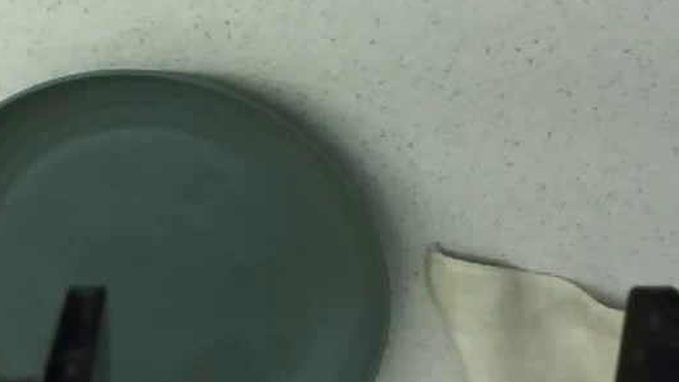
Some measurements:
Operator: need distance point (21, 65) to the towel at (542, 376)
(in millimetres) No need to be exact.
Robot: 318 millimeters.
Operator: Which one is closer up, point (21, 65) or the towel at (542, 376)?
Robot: Point (21, 65).
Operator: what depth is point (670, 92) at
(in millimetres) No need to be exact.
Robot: 474 millimeters.
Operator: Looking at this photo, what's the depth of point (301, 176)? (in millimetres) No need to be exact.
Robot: 479 millimeters.
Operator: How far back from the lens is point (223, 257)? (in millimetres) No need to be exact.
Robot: 501 millimeters.
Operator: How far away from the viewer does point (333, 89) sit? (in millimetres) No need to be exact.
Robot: 469 millimeters.
